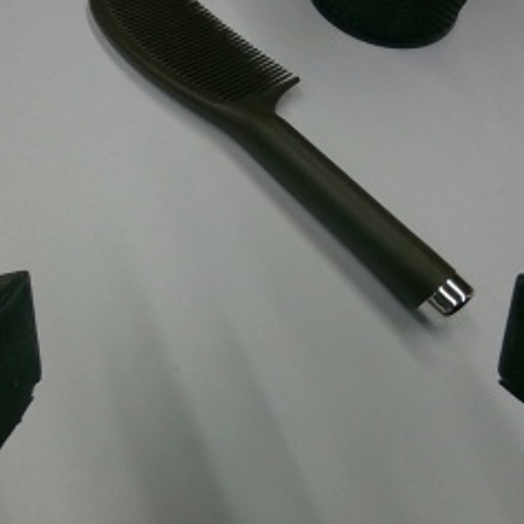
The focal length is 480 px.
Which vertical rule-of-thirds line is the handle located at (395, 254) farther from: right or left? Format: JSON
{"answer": "left"}

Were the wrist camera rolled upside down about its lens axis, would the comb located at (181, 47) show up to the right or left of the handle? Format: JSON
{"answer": "right"}

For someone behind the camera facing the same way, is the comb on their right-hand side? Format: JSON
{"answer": "no"}

